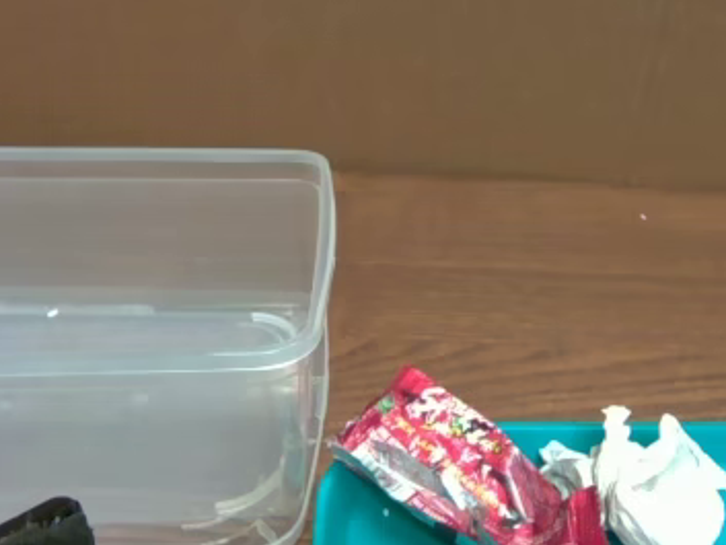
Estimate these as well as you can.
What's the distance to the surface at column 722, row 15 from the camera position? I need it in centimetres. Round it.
52
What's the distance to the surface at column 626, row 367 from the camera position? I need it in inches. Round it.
15
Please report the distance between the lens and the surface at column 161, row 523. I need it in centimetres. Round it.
27
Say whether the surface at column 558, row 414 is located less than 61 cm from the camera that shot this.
yes
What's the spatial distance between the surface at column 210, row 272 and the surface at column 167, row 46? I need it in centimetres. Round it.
28
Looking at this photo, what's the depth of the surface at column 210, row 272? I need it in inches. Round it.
16
